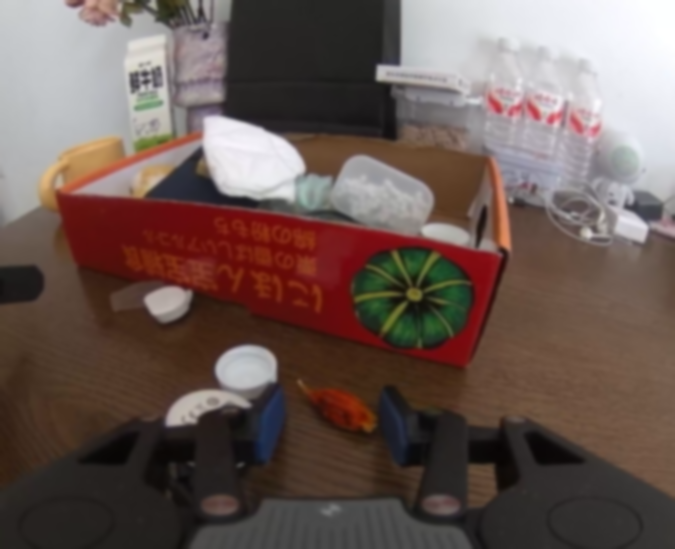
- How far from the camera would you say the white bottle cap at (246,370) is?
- The white bottle cap at (246,370) sits about 0.174 m away.
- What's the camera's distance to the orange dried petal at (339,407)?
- Depth: 0.157 m.
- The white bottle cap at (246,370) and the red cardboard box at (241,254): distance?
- Estimated: 0.064 m.
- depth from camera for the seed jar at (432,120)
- Estimated at 0.470 m.
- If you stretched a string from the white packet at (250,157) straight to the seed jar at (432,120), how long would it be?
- Just about 0.312 m.
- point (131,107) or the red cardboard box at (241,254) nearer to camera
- The red cardboard box at (241,254) is in front.
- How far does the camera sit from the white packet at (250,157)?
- Maybe 0.257 m.
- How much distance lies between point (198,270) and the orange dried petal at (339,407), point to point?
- Best guess: 0.124 m.
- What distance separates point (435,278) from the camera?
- Close to 0.168 m.
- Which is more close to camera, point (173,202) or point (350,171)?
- Point (173,202) is the nearer one.
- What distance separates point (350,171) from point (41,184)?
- Around 0.384 m, point to point.
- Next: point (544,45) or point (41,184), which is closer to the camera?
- The nearer one is point (41,184).
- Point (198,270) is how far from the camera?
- 0.221 m, roughly.
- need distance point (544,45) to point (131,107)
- 0.670 m
